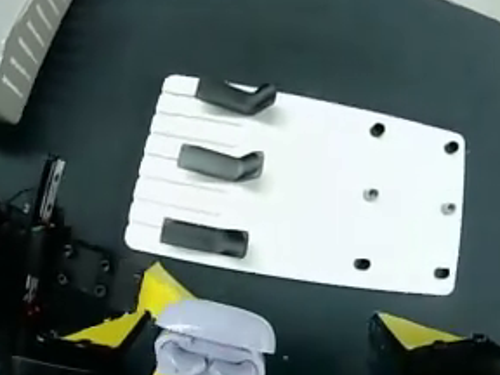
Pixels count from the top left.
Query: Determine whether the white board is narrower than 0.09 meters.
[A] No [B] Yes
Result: [A] No
